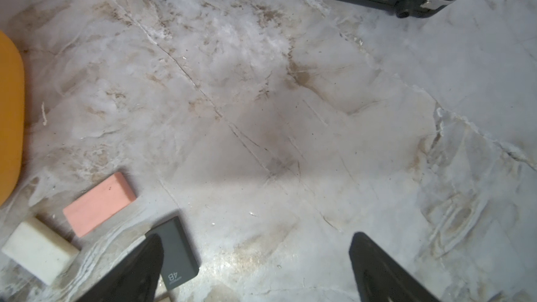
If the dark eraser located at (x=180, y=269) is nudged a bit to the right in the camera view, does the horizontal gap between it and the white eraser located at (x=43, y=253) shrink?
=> No.
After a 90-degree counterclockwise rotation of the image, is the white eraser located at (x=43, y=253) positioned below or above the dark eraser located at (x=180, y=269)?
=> Below.
